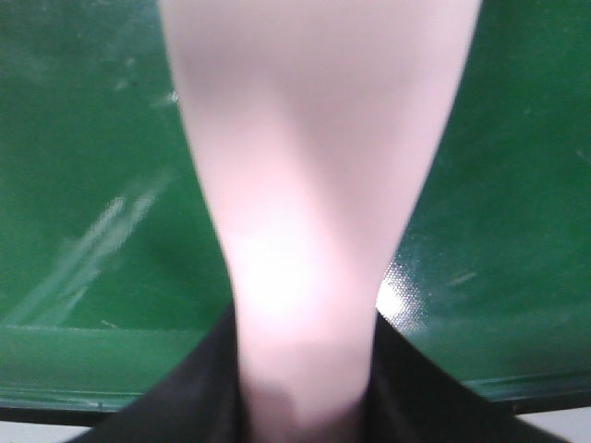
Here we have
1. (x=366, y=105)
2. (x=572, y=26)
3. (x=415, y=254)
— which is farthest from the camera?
(x=415, y=254)

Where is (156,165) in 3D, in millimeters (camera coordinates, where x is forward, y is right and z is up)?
(141, -43, 13)

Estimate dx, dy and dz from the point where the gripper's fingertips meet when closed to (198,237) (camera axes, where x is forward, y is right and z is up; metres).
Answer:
(0.034, -0.033, 0.019)

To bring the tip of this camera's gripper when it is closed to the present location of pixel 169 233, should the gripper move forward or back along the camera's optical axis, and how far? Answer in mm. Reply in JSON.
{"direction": "forward", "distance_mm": 33}

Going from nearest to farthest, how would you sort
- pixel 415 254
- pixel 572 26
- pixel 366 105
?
1. pixel 366 105
2. pixel 572 26
3. pixel 415 254

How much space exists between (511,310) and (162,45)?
0.147 meters

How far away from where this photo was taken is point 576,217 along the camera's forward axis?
0.487 feet

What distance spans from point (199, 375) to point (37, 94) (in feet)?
0.315

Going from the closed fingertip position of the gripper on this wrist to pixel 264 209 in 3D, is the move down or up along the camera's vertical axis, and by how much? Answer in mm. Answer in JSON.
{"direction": "up", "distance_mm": 29}

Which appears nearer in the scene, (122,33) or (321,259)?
(321,259)

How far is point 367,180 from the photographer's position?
0.085 meters

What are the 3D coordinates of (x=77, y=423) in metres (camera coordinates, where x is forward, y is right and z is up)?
(0.181, -0.086, -0.085)

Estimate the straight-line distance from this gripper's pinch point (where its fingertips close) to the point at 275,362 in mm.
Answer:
41

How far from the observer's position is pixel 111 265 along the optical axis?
0.160 meters

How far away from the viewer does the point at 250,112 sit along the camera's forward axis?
0.081 m

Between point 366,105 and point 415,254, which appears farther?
point 415,254

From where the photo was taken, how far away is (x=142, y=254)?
157mm

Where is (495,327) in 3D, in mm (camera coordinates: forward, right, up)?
(172, 74, -45)

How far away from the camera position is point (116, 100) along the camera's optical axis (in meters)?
0.132

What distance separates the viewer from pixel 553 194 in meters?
0.144

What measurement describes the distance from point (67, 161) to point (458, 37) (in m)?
0.117

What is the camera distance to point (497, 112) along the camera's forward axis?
0.131 meters

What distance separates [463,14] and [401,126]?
1.71 inches

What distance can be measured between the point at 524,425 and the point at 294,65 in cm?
6.5

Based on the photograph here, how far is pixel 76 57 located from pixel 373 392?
0.114 metres

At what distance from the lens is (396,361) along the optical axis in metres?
0.089
